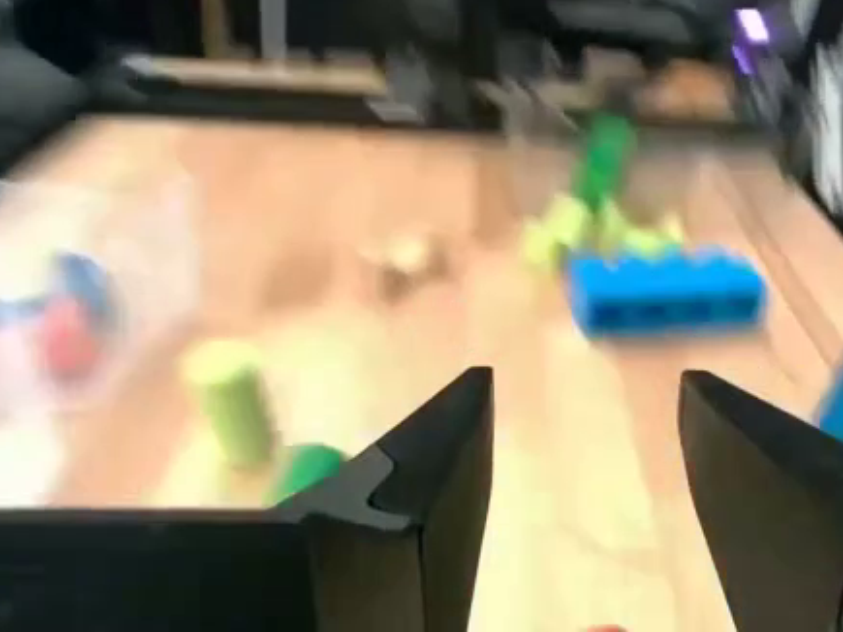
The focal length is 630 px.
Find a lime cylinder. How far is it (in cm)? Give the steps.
Location: (223, 361)
Edge pixels: (202, 410), (265, 397)
Size in the image = sqrt((265 - 202)**2 + (410 - 397)**2) = 64 px
True size ~ 2.8 cm
Distance = focal length * true size / size in the image = 630 * 2.8 / 64 = 27.6 cm
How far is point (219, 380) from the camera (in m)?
0.276
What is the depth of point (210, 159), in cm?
57.1
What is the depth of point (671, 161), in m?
0.585
